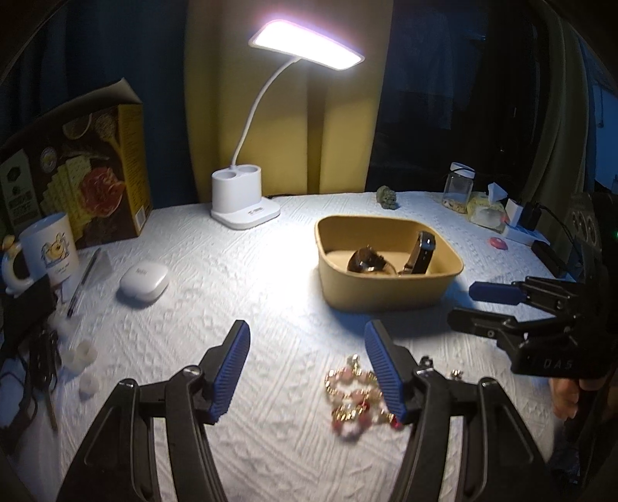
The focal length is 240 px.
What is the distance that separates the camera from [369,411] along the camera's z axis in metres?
0.152

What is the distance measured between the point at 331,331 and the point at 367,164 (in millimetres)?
389

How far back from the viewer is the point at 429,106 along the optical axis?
20.05 inches

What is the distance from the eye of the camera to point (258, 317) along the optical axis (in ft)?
0.727

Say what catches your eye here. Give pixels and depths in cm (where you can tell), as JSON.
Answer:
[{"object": "yellow box", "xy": [77, 170]}, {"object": "small figurine", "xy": [387, 197], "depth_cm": 43.9}, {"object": "pen", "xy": [81, 285]}, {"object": "tan tray", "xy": [390, 294], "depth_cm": 21.3}, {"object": "mug", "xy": [50, 243]}, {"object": "white desk lamp", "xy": [243, 200], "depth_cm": 37.6}]

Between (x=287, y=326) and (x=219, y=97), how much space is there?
0.365 metres

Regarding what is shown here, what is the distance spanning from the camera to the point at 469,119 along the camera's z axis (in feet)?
1.879

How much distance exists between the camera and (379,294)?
0.214 m

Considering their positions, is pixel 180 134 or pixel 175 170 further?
pixel 175 170

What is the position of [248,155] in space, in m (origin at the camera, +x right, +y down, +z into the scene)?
(-0.105, -0.198, 0.394)

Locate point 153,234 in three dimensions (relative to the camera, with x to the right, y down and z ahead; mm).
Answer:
(-244, -46, 321)

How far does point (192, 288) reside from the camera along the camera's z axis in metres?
0.240

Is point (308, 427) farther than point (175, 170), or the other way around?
point (175, 170)

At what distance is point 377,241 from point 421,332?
0.453 feet

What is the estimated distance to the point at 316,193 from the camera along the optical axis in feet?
1.663

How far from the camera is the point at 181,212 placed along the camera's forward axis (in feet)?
1.264

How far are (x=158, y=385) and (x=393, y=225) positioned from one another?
0.303 metres

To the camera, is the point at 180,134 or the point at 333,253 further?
the point at 180,134
